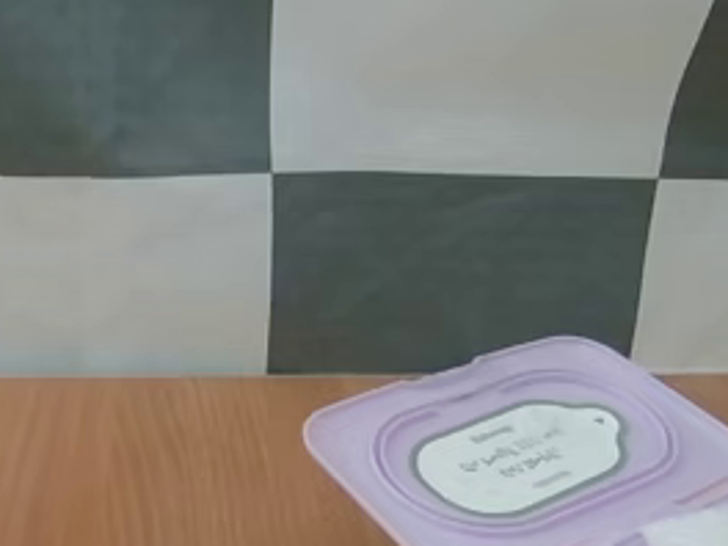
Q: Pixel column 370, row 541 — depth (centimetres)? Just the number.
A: 36.7
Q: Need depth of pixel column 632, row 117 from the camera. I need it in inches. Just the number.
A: 16.8
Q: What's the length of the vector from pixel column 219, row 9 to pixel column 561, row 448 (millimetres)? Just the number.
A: 202
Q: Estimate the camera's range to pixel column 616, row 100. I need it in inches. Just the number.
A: 16.7
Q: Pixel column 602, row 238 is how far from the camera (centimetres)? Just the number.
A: 44.9
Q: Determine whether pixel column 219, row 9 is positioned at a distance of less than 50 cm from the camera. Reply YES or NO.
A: YES
